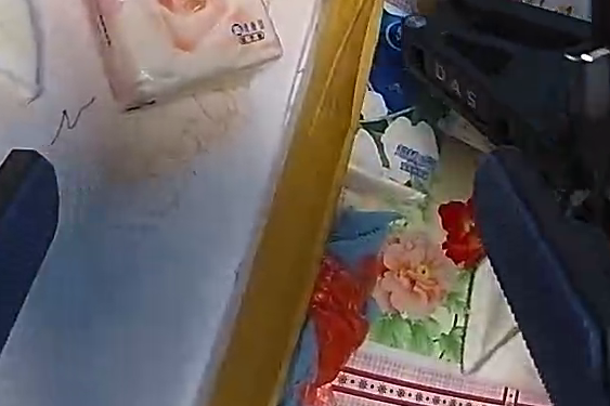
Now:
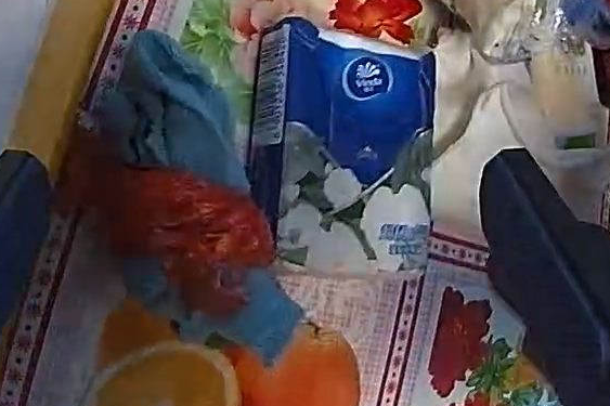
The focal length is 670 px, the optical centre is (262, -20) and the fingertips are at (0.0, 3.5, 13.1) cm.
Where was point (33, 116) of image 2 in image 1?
[227, 392]
